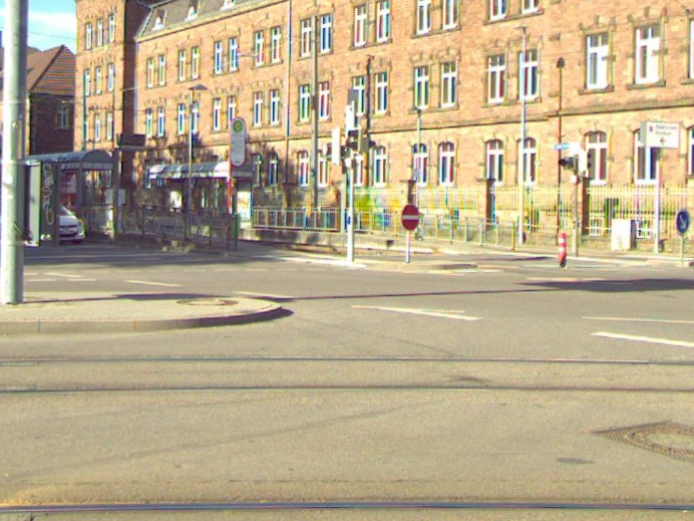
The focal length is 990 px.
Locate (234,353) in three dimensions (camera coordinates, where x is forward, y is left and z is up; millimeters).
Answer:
(8668, 1008, -781)

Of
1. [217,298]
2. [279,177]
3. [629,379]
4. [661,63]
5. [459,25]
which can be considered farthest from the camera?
[279,177]

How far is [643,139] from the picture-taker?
39860 mm

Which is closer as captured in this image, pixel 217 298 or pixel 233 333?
pixel 233 333

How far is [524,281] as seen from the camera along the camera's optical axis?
16.8 metres

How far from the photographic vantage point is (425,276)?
1734cm

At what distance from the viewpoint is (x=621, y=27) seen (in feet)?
132

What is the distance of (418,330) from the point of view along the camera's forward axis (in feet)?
33.9

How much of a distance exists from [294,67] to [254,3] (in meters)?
6.45

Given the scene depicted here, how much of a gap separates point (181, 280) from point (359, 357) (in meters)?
6.49

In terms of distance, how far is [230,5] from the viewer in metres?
64.9

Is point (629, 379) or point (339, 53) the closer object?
point (629, 379)

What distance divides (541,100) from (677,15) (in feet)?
26.0

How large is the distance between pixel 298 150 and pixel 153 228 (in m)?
29.5

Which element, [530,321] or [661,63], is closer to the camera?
[530,321]

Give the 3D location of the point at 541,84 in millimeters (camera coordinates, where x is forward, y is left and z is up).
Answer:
(44970, -8527, 7553)

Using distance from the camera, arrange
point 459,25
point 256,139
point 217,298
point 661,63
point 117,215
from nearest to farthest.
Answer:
point 217,298
point 117,215
point 661,63
point 459,25
point 256,139

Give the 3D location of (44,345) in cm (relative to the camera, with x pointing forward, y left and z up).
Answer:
(867, 272, -74)

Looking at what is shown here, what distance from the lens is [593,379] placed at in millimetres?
8267

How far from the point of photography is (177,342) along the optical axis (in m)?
9.12

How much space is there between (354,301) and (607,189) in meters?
30.3

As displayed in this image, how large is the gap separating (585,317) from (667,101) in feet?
95.4

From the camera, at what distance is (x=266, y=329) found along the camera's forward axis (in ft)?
32.6
